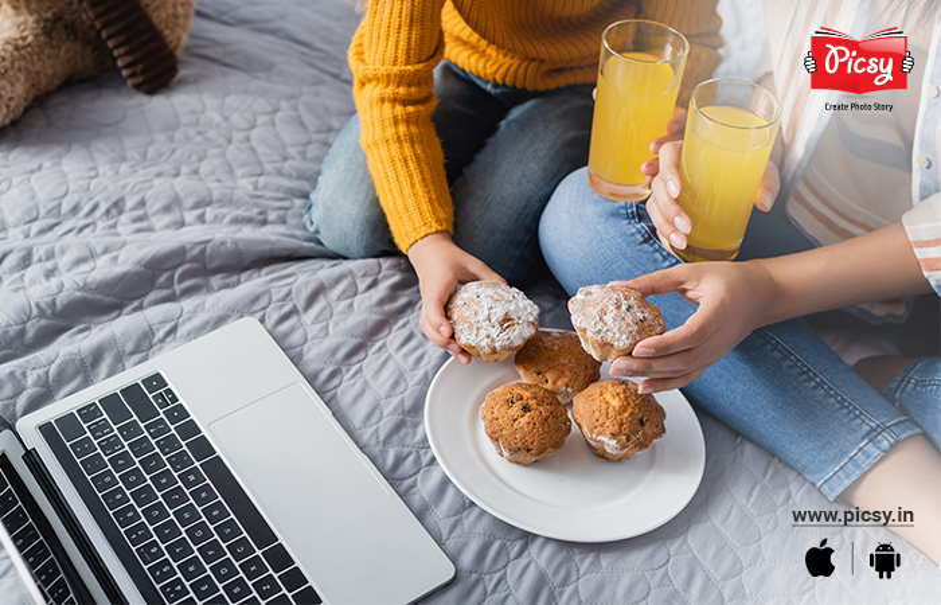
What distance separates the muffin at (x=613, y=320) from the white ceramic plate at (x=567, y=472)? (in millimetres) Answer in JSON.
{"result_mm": 129}
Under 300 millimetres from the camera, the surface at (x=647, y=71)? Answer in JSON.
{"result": false}
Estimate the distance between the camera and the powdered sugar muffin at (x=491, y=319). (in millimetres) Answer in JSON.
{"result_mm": 745}
